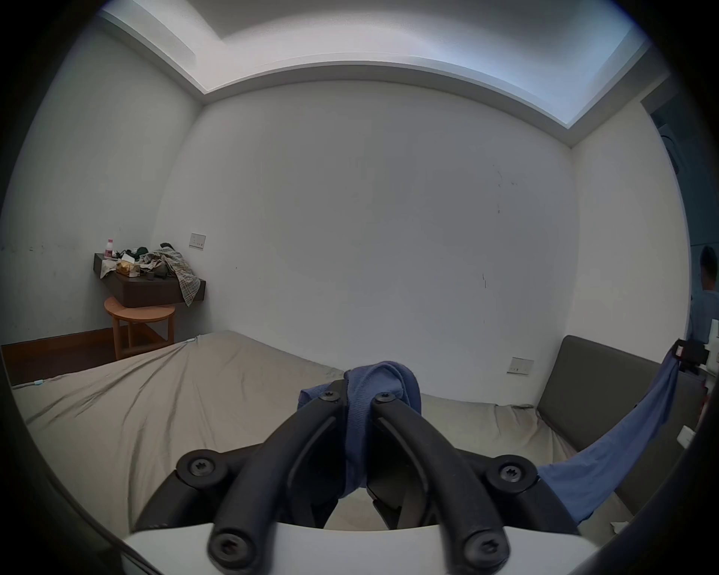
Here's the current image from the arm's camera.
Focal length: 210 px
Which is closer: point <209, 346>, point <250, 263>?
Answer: point <209, 346>
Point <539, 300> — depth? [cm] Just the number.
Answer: 90.3
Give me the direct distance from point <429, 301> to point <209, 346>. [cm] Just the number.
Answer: 112.7
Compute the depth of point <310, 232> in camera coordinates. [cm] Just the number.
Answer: 108.1
